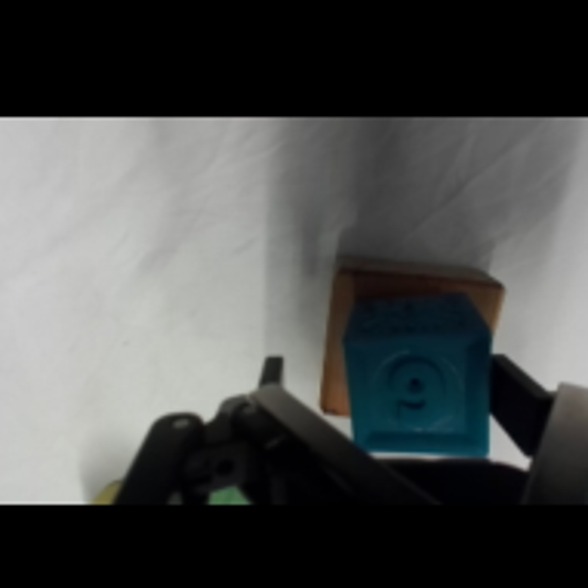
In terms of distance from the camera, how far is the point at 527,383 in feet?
0.386

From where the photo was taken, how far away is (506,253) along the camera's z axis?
0.212 m

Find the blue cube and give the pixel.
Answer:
(410, 380)

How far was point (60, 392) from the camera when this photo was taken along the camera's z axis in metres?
0.273

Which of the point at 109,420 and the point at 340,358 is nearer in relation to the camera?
the point at 340,358

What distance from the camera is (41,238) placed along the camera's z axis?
0.800ft

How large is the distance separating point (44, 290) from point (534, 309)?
1.018 feet

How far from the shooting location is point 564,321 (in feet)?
0.713

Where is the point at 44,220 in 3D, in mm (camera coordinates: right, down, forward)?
(-154, -45, 240)

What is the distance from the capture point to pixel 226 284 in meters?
0.237

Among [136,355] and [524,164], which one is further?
[136,355]

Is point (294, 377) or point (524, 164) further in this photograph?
point (294, 377)

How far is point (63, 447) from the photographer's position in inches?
11.24

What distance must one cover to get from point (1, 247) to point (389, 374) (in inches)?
10.07

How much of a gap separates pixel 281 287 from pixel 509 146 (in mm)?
147

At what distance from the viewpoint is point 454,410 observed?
136 millimetres

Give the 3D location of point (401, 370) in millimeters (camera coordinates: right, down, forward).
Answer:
(40, 29, 136)

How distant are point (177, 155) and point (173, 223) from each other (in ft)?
0.126
